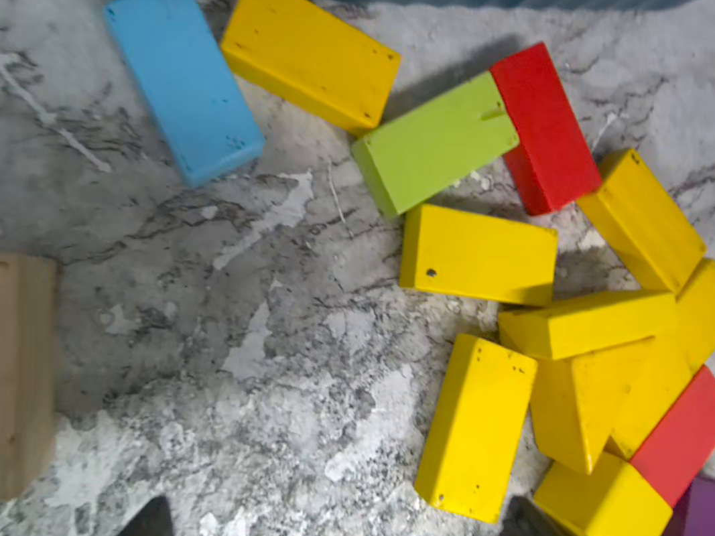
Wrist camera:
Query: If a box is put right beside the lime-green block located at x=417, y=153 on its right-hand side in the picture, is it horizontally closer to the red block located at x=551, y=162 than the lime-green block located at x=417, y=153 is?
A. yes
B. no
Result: A
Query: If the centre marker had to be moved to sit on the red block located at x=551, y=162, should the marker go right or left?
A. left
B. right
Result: B
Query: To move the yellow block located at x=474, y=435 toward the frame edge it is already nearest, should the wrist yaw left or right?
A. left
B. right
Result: A
